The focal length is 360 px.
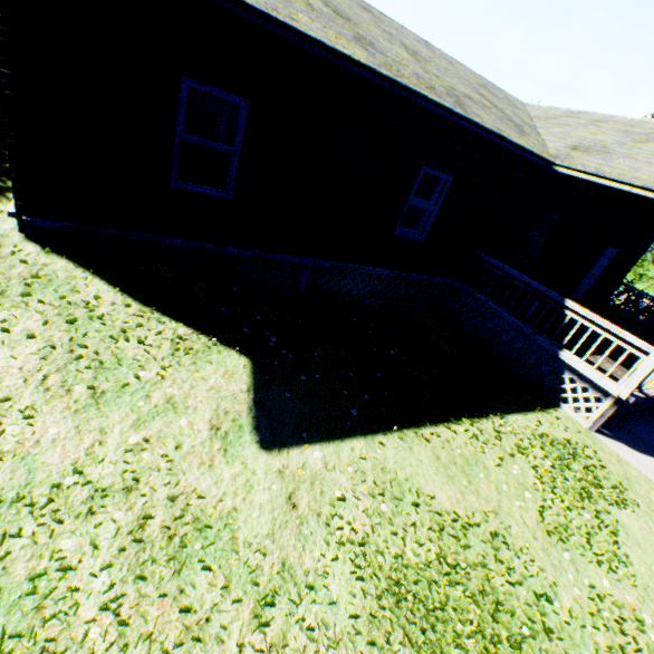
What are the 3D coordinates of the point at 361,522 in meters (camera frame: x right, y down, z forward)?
(0.39, 2.25, 4.02)

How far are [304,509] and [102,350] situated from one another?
325 centimetres

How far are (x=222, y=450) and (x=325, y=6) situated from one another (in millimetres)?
7796

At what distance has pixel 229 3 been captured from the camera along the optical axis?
422 cm

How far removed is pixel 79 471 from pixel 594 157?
10.9 meters

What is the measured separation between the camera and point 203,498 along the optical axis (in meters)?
3.60

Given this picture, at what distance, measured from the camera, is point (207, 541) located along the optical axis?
3.30 metres

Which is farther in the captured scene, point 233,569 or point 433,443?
point 433,443

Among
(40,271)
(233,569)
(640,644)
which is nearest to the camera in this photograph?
(233,569)

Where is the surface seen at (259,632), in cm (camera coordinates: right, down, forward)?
(-56, 253, 286)

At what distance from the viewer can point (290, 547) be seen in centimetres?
353

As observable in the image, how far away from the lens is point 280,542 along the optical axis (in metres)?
3.53

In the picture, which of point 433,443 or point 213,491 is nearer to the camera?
point 213,491

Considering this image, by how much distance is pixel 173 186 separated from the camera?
239 inches

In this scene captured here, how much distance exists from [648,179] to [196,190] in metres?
8.39

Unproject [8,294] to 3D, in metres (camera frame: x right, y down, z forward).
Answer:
(-4.25, -0.43, 4.72)

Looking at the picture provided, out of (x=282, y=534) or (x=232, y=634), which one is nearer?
(x=232, y=634)

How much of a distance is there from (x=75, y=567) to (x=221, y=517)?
47.8 inches

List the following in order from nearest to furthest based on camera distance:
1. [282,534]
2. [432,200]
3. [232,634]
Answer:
1. [232,634]
2. [282,534]
3. [432,200]

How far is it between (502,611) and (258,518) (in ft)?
8.81

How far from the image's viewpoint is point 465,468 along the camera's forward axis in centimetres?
537

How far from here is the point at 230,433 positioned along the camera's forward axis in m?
4.36

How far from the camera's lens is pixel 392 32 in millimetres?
8908
